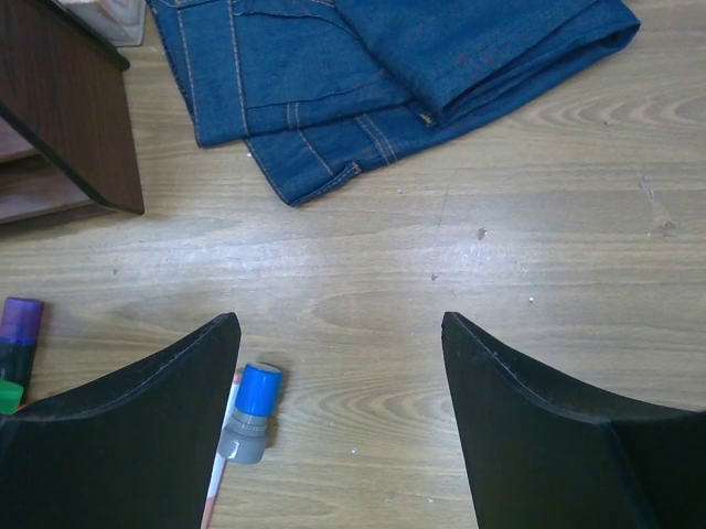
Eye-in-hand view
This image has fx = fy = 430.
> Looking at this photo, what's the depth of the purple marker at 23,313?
0.328 m
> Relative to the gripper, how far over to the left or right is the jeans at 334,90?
left 0.008 m
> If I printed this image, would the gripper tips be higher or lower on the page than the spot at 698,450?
higher
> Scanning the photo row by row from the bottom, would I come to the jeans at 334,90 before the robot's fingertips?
no
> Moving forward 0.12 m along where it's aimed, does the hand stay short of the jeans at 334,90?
yes
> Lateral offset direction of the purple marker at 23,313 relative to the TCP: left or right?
left
